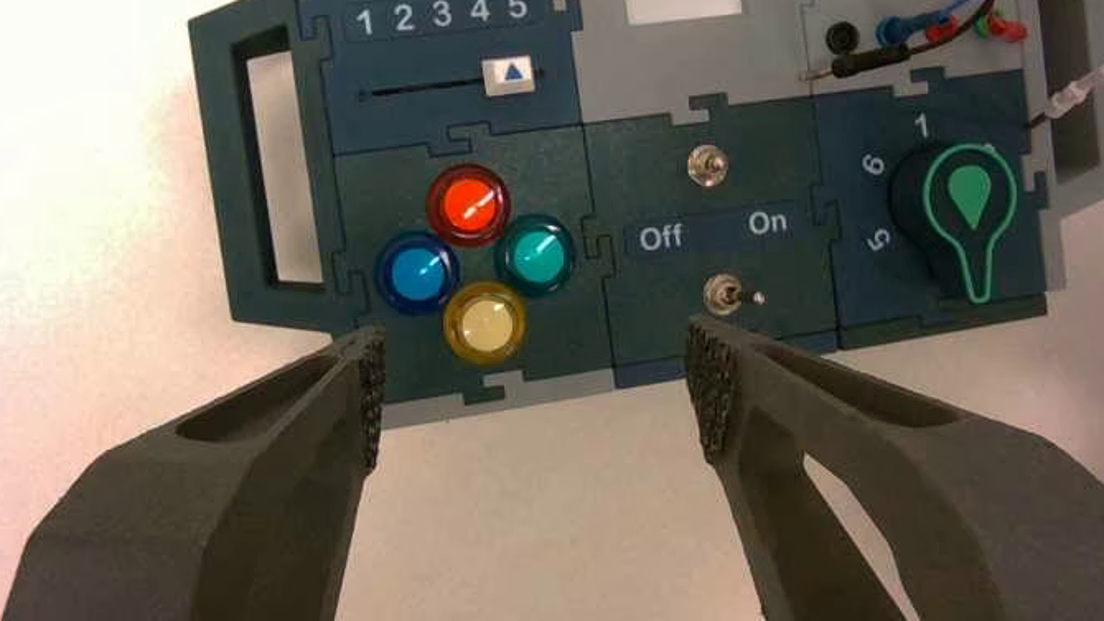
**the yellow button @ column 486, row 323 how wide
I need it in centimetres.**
3 centimetres

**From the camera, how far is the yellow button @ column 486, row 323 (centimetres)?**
27 centimetres

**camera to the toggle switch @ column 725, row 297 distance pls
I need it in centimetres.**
29 centimetres

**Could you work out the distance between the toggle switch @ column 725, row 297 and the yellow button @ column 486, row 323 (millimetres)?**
102 millimetres

